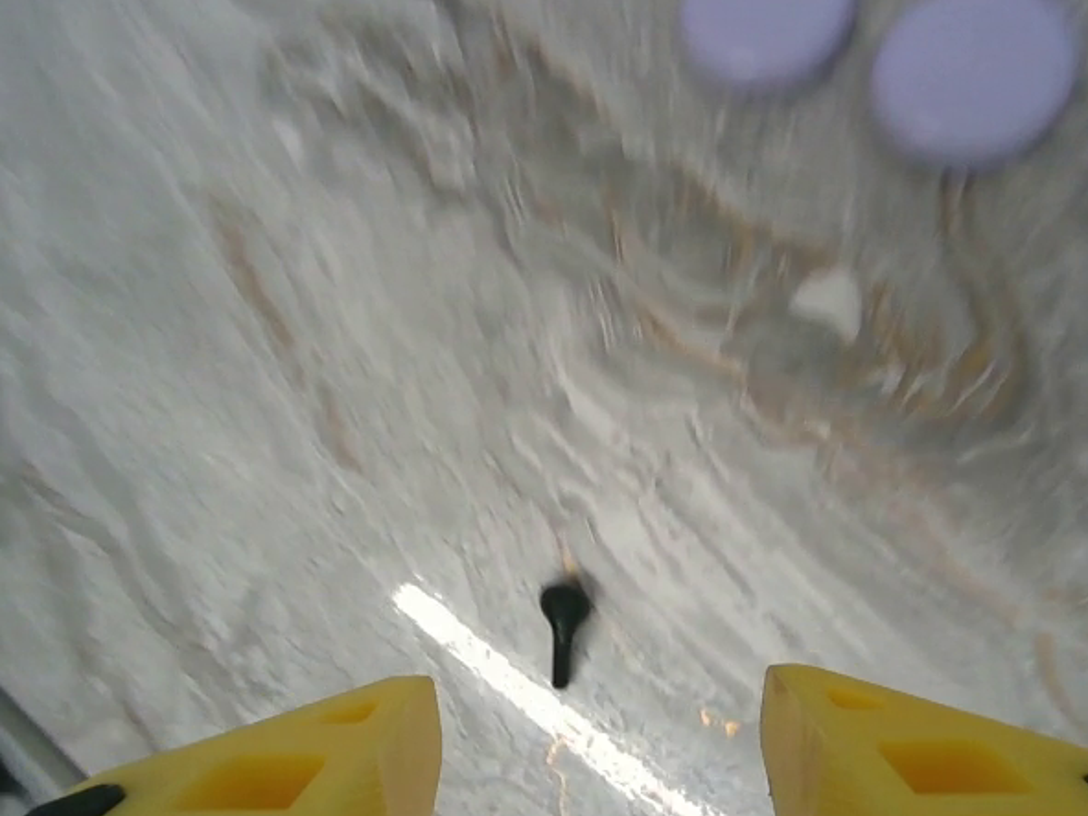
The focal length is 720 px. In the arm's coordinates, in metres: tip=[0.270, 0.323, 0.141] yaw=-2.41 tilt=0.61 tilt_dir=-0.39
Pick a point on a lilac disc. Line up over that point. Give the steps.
Lilac disc: pixel (976, 70)
Going straight down, the gripper lands at: (720, 589)
Gap right in the image ~ 0.074 m
Gap up in the image ~ 0.133 m
Image right, in the arm's axes = (cos(yaw), sin(yaw)) = (cos(-2.41), sin(-2.41)) = (-0.744, -0.668)
Image up, in the arm's axes = (-sin(yaw), cos(yaw)) = (0.668, -0.744)
Move = gap right * image right + gap up * image up = 0.074 * (-0.744, -0.668) + 0.133 * (0.668, -0.744) = (0.034, -0.148) m
Target = tip + move = (0.270, 0.323) + (0.034, -0.148) = (0.304, 0.175) m
Length of the move = sqrt(0.034**2 + (-0.148)**2) = 0.152 m
Lined up already (within 0.02 m)? 0.152 >= 0.02, so no
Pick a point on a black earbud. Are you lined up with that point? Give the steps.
Black earbud: pixel (566, 605)
Going straight down, the gripper lands at: (720, 589)
Gap right in the image ~ -0.045 m
Gap up in the image ~ -0.004 m
Image right, in the arm's axes = (cos(yaw), sin(yaw)) = (cos(-2.41), sin(-2.41)) = (-0.744, -0.668)
Image up, in the arm's axes = (-sin(yaw), cos(yaw)) = (0.668, -0.744)
Move = gap right * image right + gap up * image up = -0.045 * (-0.744, -0.668) + (-0.004) * (0.668, -0.744) = (0.031, 0.033) m
Target = tip + move = (0.270, 0.323) + (0.031, 0.033) = (0.301, 0.356) m
Length of the move = sqrt(0.031**2 + 0.033**2) = 0.045 m
Lined up (within 0.02 m)? 0.045 >= 0.02, so no
